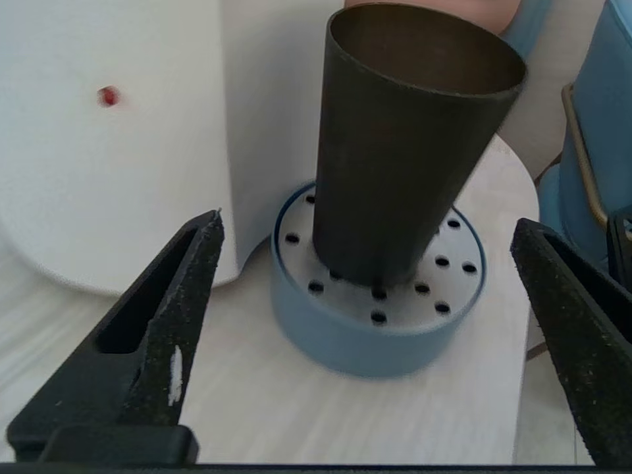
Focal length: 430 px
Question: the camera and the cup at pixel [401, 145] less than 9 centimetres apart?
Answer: no

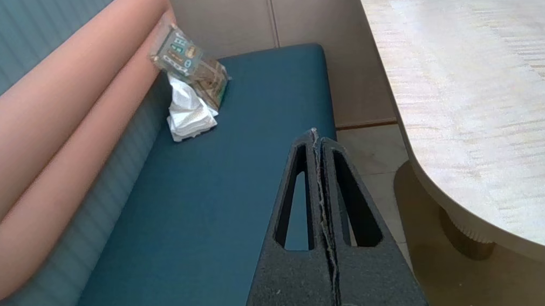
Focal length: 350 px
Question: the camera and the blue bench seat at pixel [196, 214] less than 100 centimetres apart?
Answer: yes

